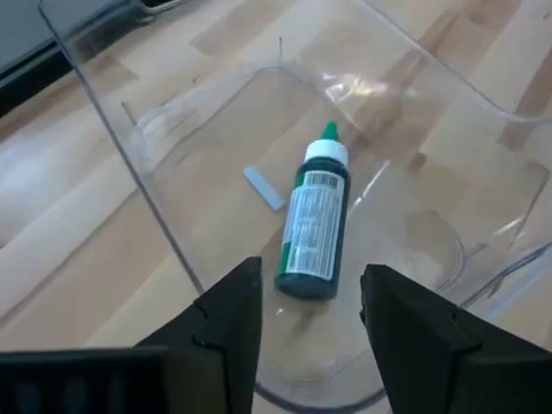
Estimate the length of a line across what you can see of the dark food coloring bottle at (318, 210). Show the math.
Physical span ≈ 3.4 cm
Opposite edges: (289, 207), (346, 214)
Span in pixels = √((346 - 289)² + (214 - 207)²) = 57 px
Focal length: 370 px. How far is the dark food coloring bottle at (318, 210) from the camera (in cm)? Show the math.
Depth = focal length × physical span / span in pixels = 370 × 3.4 / 57 = 22.1 cm
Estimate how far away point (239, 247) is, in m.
0.236
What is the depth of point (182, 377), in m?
0.039
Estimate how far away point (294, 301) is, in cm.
21.9
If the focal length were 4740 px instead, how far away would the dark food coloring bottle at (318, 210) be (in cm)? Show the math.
Depth = focal length × physical span / span in pixels = 4740 × 3.4 / 57 = 282.7 cm
